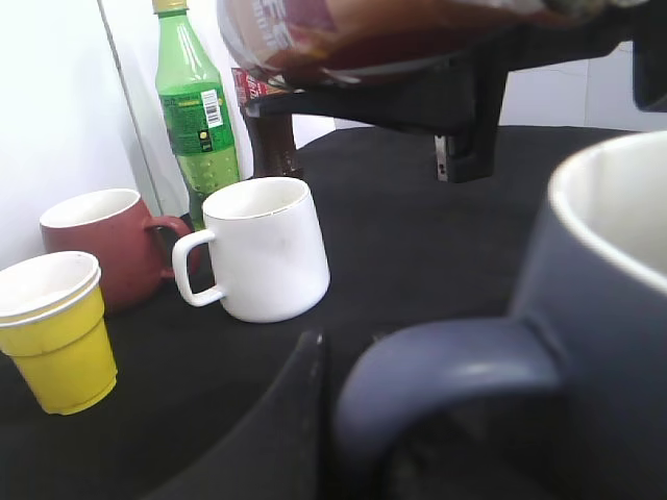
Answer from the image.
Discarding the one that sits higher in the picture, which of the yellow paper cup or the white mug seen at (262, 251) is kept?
the yellow paper cup

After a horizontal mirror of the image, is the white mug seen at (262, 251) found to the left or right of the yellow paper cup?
left

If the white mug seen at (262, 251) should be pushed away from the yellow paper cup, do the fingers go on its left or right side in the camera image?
left

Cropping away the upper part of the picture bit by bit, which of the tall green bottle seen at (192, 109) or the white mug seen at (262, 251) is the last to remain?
the white mug

